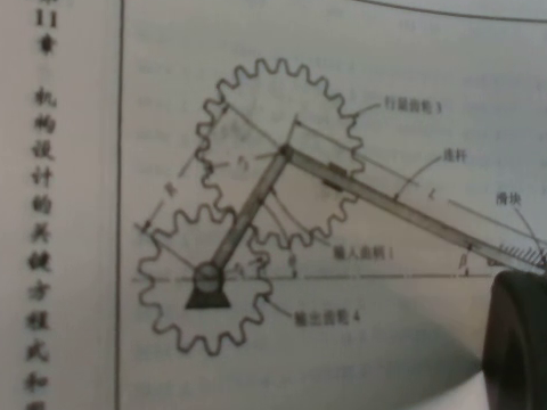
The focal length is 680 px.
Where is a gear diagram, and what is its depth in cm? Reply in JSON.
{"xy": [170, 277], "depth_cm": 10.6}
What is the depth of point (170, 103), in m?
0.113
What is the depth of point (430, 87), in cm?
13.4
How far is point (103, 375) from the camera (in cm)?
10.0
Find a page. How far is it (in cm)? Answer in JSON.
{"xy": [277, 109], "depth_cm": 12.0}
